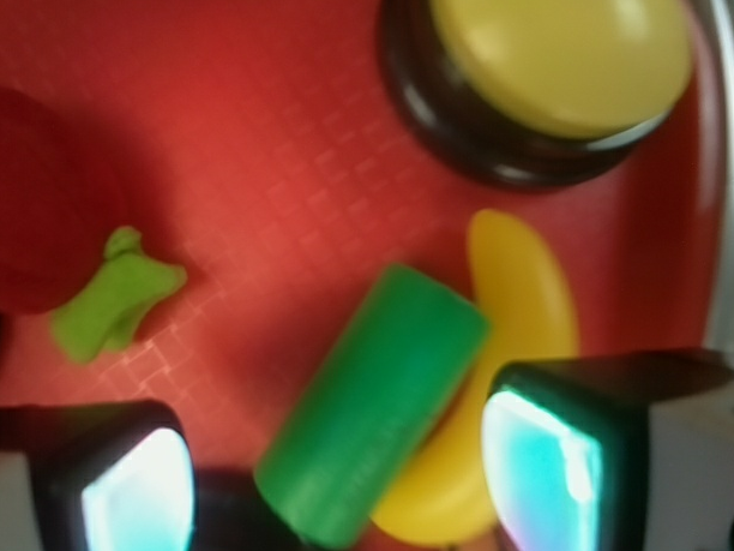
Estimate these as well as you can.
**Question:** Is the small mid-green cylinder near <372, 403> further away from the camera than point <212, 69>? True or false?
**Answer:** False.

**Question:** Is the yellow button near <560, 55> more than 0.039 m from where the picture was taken? True or false?
**Answer:** True.

**Question:** Compare the depth of point <157, 384> and point <378, 471>. Which is farther?
**Answer:** Point <157, 384>.

**Question:** So how far away from us is point <603, 37> in this picture (meters)? A rough figure will do.
**Answer:** About 0.09 m.

**Question:** How far off is point <251, 538> from whoever took this picture (meters)? A rough figure will do.
**Answer:** About 0.10 m.

**Question:** Could you work out the distance between the yellow button near <560, 55> and the small mid-green cylinder near <372, 403> (meters)? A rough figure will do.
**Answer:** About 0.09 m.

